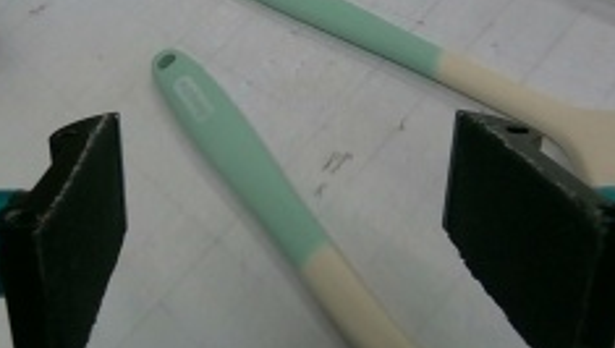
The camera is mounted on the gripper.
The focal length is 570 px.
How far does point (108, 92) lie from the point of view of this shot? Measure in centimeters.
about 21.5 centimeters

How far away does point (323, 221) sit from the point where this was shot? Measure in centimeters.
about 15.9 centimeters

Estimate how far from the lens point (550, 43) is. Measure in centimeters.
about 16.8 centimeters

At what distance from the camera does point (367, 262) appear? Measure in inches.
about 5.9 inches

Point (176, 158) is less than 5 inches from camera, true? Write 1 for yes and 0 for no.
0

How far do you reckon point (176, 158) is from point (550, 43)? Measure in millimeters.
about 118 millimeters

